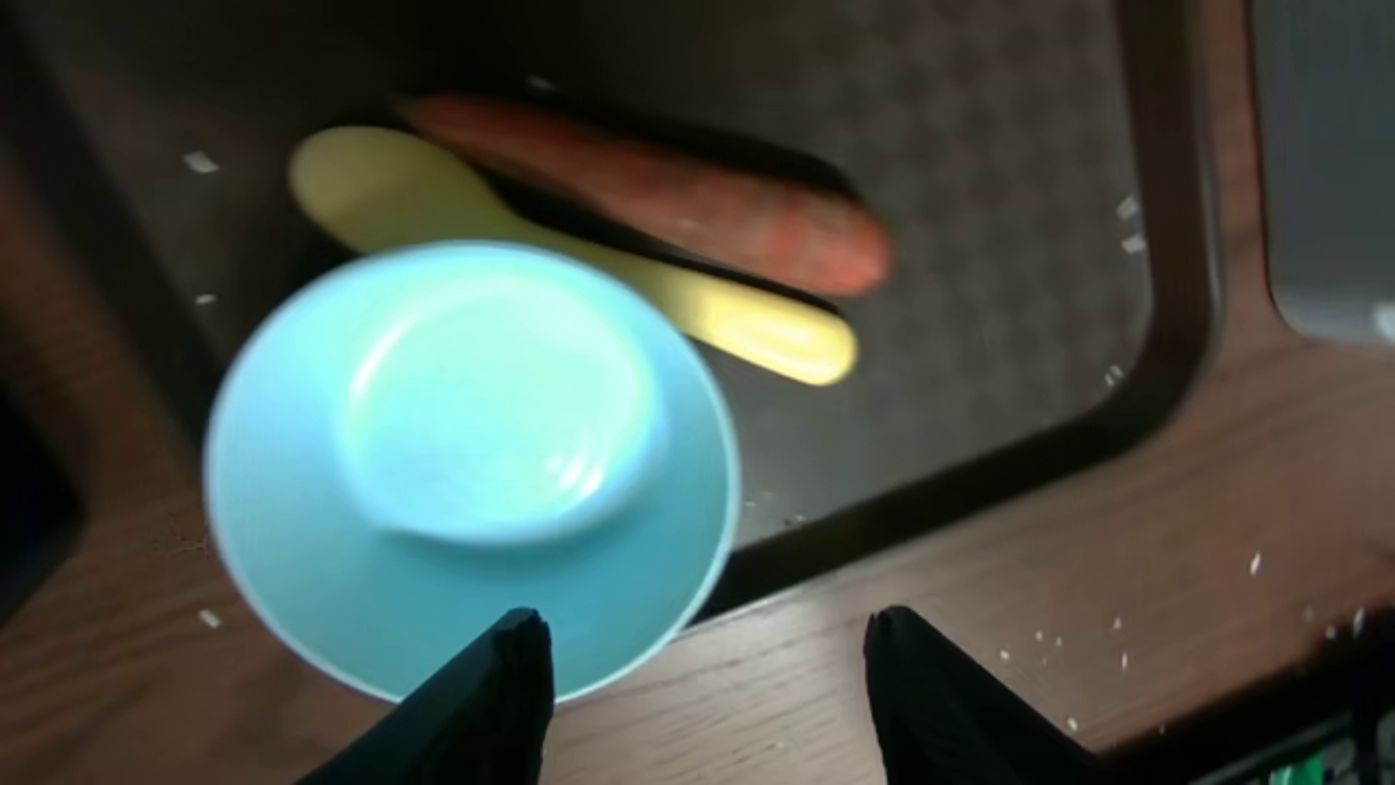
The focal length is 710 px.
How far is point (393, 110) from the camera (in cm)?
18.2
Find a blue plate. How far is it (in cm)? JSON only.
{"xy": [471, 448], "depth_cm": 20.8}
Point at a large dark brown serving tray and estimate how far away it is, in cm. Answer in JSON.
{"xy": [995, 112], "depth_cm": 20.6}
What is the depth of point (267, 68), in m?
0.175
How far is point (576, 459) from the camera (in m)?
0.213
